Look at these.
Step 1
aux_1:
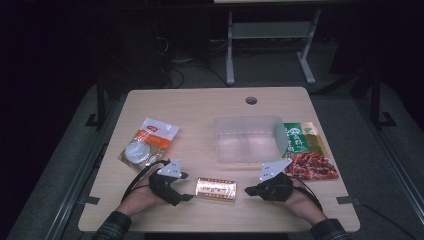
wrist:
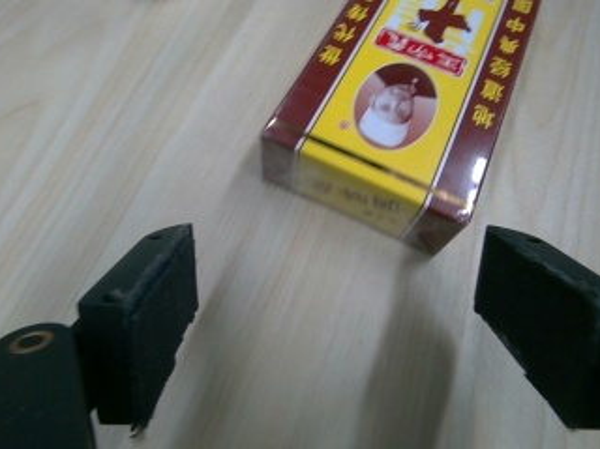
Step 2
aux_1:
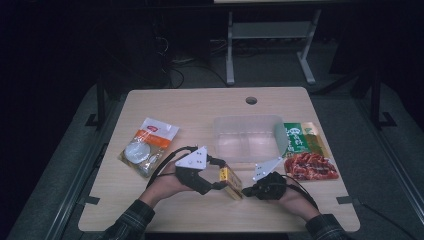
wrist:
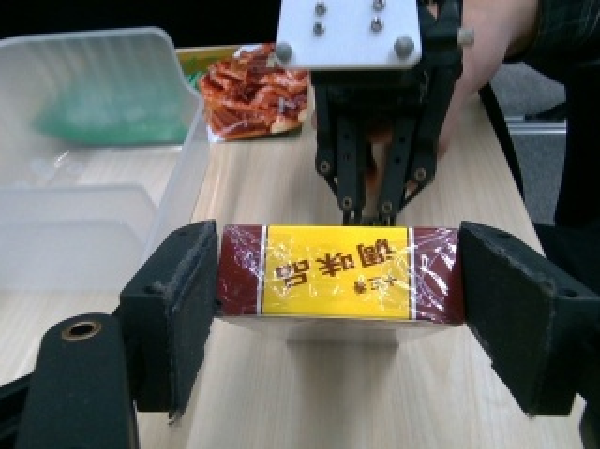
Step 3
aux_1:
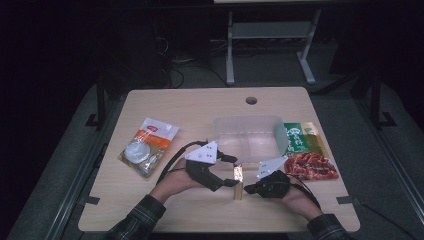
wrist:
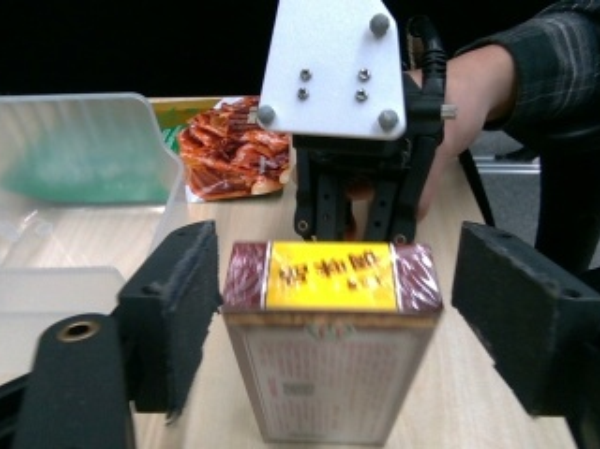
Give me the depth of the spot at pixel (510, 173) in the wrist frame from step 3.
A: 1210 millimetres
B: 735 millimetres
A

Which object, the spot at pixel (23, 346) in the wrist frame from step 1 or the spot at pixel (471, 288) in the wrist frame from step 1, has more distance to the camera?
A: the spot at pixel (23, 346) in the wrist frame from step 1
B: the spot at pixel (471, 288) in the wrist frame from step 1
B

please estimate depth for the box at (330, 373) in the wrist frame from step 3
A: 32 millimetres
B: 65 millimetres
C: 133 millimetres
C

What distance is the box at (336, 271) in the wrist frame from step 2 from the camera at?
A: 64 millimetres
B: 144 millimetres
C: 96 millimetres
C

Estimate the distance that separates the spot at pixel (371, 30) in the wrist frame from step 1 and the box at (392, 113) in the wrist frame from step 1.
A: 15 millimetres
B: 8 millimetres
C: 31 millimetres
C

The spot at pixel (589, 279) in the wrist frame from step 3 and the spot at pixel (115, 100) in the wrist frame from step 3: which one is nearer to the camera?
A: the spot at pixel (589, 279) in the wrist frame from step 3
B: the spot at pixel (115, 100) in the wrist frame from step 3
B

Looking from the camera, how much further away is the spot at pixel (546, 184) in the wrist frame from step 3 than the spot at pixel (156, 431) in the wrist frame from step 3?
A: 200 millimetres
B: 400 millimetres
A

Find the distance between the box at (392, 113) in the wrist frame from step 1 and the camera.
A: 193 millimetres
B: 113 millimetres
B

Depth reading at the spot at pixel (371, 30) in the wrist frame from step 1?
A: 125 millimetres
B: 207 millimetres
A

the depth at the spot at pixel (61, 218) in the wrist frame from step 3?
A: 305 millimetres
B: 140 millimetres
A

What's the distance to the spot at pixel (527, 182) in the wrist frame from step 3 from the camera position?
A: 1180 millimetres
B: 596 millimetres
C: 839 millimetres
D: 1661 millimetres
A

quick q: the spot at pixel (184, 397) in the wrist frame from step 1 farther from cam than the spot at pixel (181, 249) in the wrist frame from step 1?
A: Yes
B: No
A

